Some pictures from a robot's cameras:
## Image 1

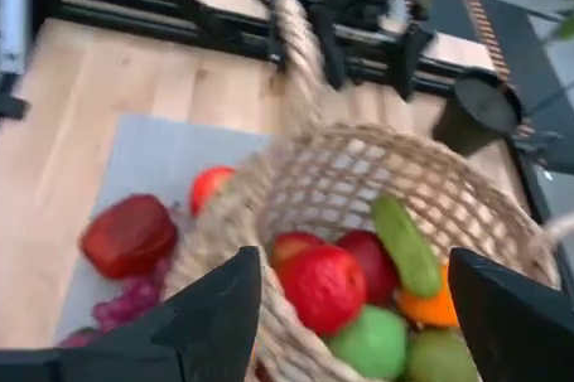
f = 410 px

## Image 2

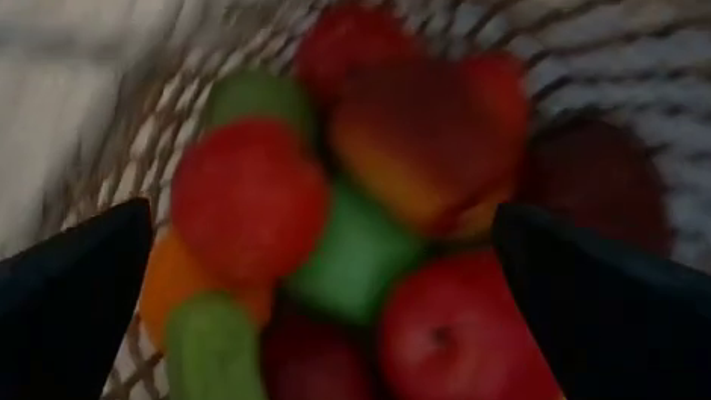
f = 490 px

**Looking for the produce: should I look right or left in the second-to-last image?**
right

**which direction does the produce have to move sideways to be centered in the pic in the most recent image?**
right

